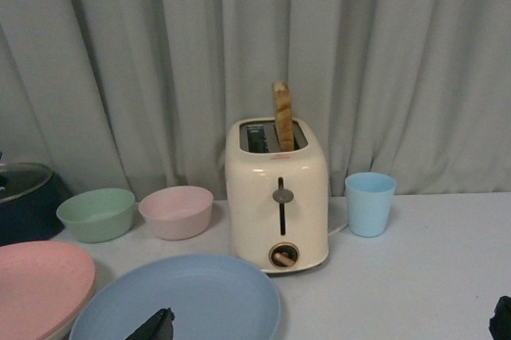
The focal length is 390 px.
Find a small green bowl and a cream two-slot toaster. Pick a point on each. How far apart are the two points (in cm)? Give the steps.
Small green bowl: pixel (89, 225), depth ~ 59.1 cm
Cream two-slot toaster: pixel (277, 188), depth ~ 46.3 cm
Gap across the image ~ 29.1 cm
Depth gap = 59.1 - 46.3 = 12.8 cm
Distance = sqrt(gap across the image**2 + depth gap**2) = sqrt(29.1**2 + 12.8**2) = 31.8 cm
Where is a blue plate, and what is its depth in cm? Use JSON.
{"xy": [224, 302], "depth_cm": 48.2}
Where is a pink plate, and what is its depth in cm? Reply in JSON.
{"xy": [32, 286], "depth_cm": 51.8}
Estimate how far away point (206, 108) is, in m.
0.614
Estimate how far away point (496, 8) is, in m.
0.551
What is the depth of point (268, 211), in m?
0.474
